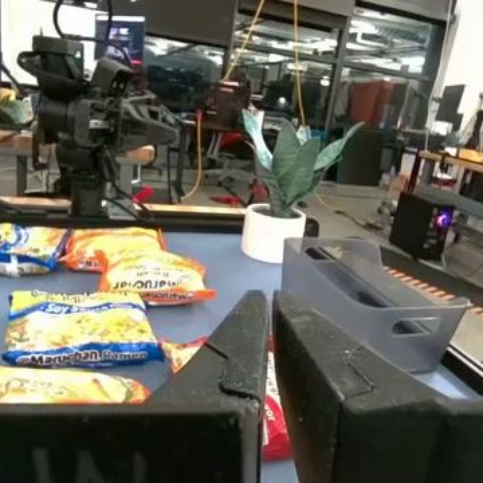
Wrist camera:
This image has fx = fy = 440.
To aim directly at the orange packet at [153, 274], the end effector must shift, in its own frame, down.
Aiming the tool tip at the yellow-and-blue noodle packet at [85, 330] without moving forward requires 143 mm to the left and 155 mm down.
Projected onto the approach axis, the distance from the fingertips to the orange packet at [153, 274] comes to 336 mm.
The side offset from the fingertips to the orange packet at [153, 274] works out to 100 mm to the left.
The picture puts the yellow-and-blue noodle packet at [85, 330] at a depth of 382 mm.
